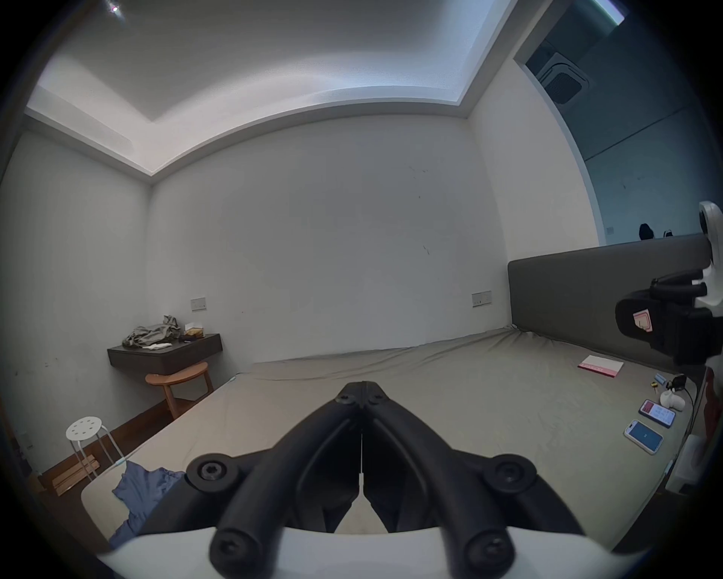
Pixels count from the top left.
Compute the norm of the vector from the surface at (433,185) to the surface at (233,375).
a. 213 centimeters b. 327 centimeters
a
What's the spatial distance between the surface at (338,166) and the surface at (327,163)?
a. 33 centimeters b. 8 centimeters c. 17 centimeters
b
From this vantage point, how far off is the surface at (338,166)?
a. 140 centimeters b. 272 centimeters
a
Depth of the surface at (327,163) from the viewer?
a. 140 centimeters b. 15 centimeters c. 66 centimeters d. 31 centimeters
a
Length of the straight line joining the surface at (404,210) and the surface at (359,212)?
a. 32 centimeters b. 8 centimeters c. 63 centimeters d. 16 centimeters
a
